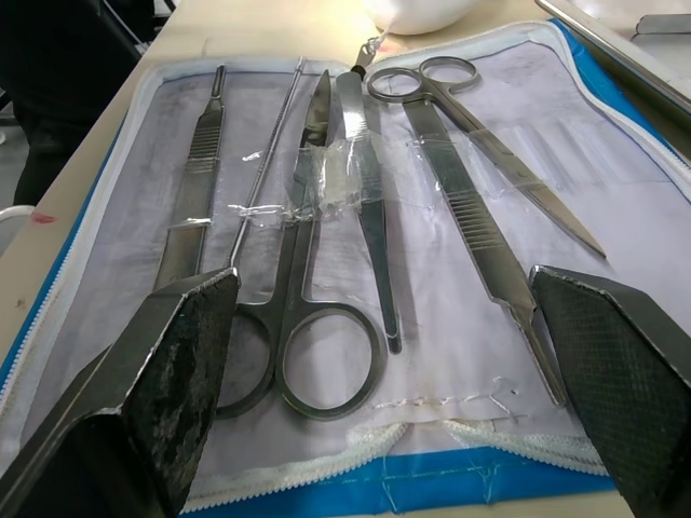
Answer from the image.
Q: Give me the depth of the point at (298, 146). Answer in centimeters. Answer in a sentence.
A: The point at (298, 146) sits 14.1 cm from the camera.
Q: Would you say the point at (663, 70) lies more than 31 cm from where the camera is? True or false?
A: False
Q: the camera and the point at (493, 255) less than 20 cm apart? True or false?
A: True
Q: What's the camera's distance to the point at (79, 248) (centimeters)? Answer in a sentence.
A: Seen from the camera, the point at (79, 248) lies at a depth of 11.0 cm.
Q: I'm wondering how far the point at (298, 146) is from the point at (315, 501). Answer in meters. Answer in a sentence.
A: The segment joining the point at (315, 501) and the point at (298, 146) has a length of 0.104 m.
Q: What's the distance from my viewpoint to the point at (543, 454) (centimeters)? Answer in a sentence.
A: The z-distance from the camera to the point at (543, 454) is 7.7 cm.
